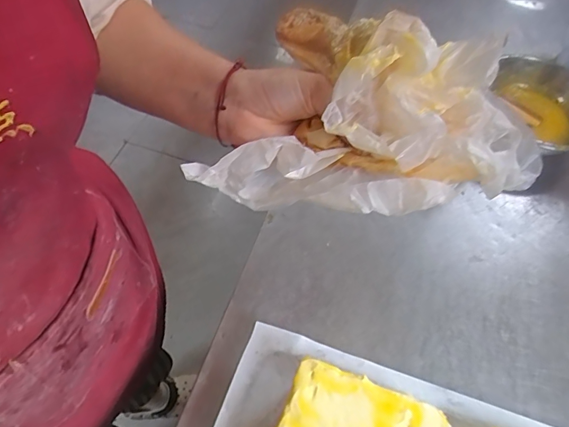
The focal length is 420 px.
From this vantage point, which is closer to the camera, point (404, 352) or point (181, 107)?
point (181, 107)

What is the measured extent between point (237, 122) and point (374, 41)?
10.5cm

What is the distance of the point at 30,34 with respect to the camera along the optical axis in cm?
22.6

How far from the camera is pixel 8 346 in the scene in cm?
31.0

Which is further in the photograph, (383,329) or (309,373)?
(383,329)

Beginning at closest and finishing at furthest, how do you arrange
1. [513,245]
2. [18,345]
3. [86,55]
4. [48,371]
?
[86,55], [18,345], [48,371], [513,245]

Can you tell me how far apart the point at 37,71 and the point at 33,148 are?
4.7cm

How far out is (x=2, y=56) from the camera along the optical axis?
217mm

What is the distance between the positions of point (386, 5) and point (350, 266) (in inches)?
22.96

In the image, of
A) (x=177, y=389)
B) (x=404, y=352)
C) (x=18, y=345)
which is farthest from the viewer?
(x=177, y=389)

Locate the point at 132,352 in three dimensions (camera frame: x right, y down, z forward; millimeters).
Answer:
(-190, 174, 524)

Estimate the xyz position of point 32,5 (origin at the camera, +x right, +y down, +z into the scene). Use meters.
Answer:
(-0.134, -0.111, 0.224)

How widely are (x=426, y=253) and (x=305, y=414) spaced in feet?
0.885

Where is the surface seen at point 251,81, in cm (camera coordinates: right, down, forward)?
(-2.2, -9.1, 28.9)

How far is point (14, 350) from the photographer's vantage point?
0.313 metres

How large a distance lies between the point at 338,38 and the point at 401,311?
12.54 inches

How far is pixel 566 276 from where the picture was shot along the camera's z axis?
507 mm

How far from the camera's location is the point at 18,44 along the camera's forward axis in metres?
0.222

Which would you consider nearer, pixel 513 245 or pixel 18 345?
pixel 18 345

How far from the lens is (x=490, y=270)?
51.1cm

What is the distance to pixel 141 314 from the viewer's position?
0.525 metres

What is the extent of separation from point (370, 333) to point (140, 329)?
0.928 feet

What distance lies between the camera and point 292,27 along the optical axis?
0.319 metres
